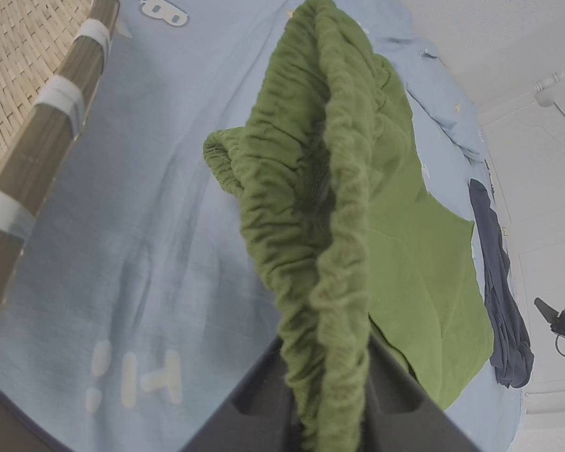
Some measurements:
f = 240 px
Input: Give the range difference of pixel x=517, y=384 relative to pixel x=149, y=231. (in cm) Roughly is fine.
Output: 23 cm
Input: How far is pixel x=184, y=365 from where the picture was taken (cm)? Roughly is fine.
Output: 11 cm
Input: Farther one, pixel x=500, y=274 or pixel x=127, y=266?
Output: Pixel x=500, y=274
Input: If I drew a straight line from pixel x=127, y=266 to pixel x=376, y=16, how long would it be (cm)? Roughly is fine.
Output: 55 cm
Input: Find the distance between pixel x=149, y=231 and pixel x=184, y=365. (in cm) Roughly is fine.
Output: 7 cm
Input: Need the farther of pixel x=376, y=16 and pixel x=147, y=75 from the camera.
Output: Pixel x=376, y=16
Input: I want to know how far pixel x=500, y=274 is from pixel x=147, y=75. (in cm) Roughly is fine.
Output: 74 cm
